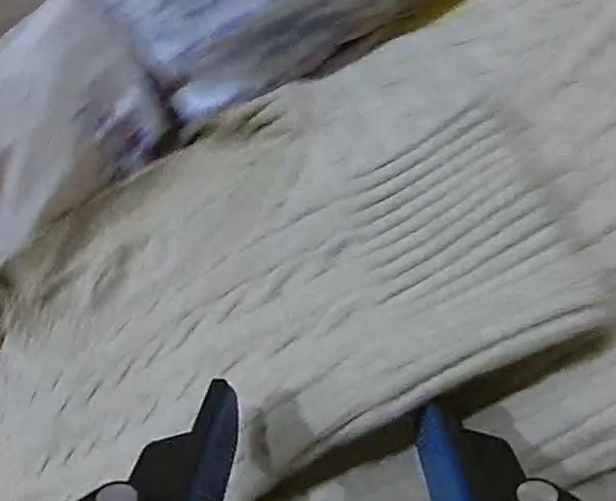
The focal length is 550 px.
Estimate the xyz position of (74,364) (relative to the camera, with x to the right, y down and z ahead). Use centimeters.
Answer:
(-11.4, 5.5, 24.5)

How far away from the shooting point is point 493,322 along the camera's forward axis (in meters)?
0.122

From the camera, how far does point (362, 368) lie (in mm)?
140

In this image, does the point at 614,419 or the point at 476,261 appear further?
the point at 476,261

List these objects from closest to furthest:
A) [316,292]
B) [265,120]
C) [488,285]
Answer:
[488,285] → [316,292] → [265,120]

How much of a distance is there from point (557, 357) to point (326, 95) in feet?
0.455

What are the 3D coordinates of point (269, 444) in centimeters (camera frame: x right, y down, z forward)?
(-1.1, 5.5, 14.7)

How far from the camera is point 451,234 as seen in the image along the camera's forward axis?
5.74 inches

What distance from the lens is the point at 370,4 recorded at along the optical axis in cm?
20.2

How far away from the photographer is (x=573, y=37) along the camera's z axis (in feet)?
0.469

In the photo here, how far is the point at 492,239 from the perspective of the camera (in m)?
0.137

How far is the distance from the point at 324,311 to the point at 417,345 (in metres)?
0.037

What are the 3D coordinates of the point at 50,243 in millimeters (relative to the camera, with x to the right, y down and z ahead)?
(-141, -5, 275)

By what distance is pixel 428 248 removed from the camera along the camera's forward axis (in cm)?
14.8

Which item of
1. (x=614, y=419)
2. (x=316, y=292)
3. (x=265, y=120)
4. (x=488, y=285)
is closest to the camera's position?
(x=614, y=419)

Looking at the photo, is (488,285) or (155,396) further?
(155,396)

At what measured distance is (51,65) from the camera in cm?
23.4

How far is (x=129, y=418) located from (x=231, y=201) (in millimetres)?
98

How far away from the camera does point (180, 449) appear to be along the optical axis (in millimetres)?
96

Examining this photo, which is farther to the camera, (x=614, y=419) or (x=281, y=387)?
(x=281, y=387)

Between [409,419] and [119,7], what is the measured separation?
20.5cm

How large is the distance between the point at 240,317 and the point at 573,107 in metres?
0.126

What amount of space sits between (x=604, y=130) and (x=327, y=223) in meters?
0.093
